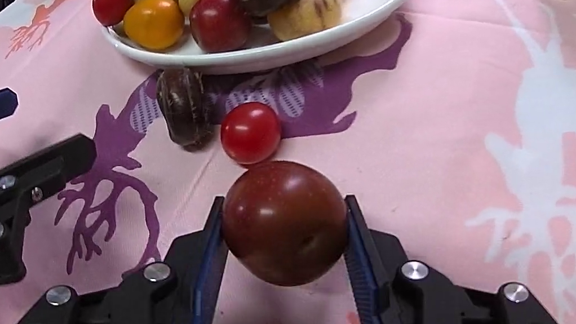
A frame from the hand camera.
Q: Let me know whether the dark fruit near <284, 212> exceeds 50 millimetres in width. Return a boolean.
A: False
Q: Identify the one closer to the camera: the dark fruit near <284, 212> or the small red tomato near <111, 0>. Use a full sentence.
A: Between the dark fruit near <284, 212> and the small red tomato near <111, 0>, the one more in the foreground is the dark fruit.
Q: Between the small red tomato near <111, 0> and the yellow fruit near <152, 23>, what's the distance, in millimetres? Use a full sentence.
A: The straight-line distance between the small red tomato near <111, 0> and the yellow fruit near <152, 23> is 36 millimetres.
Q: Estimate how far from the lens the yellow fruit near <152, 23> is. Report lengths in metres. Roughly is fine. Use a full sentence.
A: The yellow fruit near <152, 23> lies at roughly 0.21 metres from the camera.
